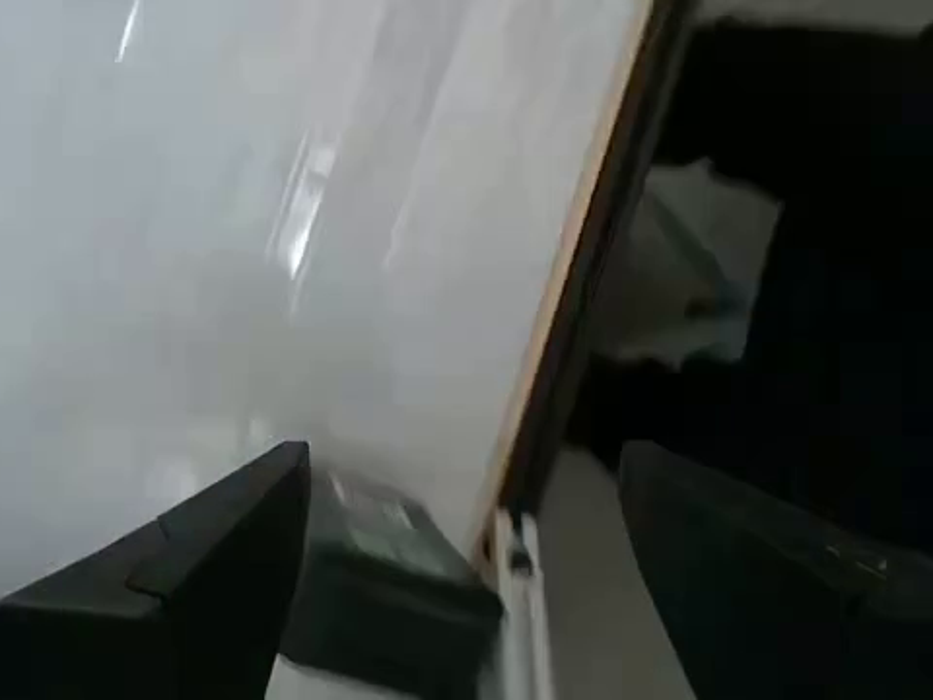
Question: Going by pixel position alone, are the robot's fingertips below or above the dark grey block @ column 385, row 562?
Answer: Above

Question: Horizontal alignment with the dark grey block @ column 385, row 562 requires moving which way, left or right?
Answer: Left

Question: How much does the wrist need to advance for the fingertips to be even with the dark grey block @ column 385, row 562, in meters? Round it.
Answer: 0.04 meters

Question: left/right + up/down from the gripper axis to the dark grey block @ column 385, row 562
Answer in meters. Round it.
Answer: Left 0.02 meters, down 0.05 meters

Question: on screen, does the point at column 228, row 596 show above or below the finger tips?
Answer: Below

